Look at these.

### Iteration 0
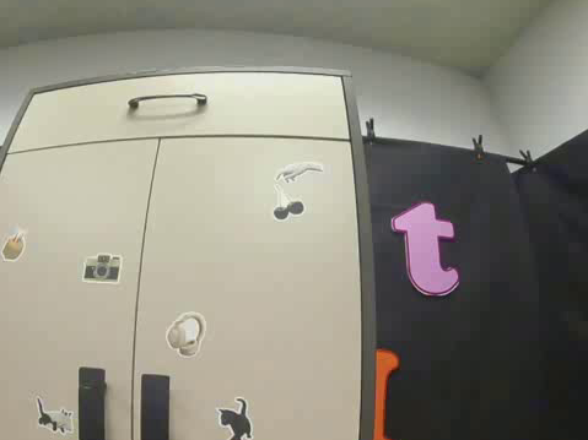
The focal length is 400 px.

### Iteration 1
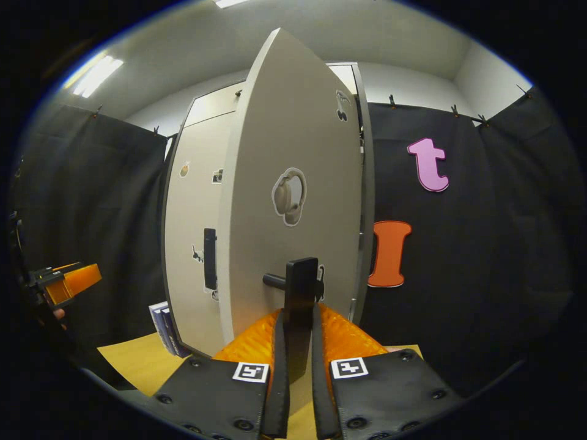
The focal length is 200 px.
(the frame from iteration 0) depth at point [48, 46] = 168.9 cm

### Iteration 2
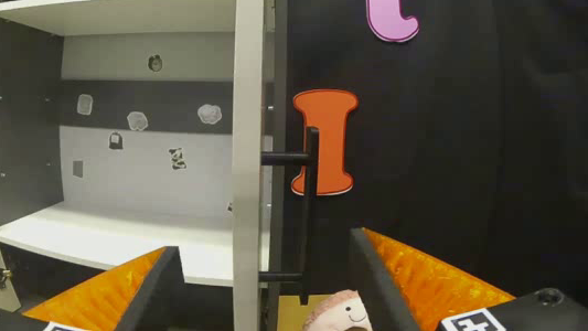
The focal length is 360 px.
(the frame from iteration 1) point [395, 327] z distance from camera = 63.3 cm
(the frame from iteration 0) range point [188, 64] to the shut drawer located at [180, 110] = 147.6 cm
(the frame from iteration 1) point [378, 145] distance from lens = 72.2 cm
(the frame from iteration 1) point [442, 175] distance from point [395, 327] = 75.0 cm
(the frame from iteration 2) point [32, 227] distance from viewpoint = 50.0 cm
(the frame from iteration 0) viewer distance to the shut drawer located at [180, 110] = 52.5 cm
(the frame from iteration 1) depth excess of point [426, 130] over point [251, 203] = 51.0 cm
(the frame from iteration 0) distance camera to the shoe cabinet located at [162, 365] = 37.4 cm
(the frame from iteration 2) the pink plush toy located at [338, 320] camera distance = 71.2 cm
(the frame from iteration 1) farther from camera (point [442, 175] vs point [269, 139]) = Point [442, 175]
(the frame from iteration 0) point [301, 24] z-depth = 201.6 cm
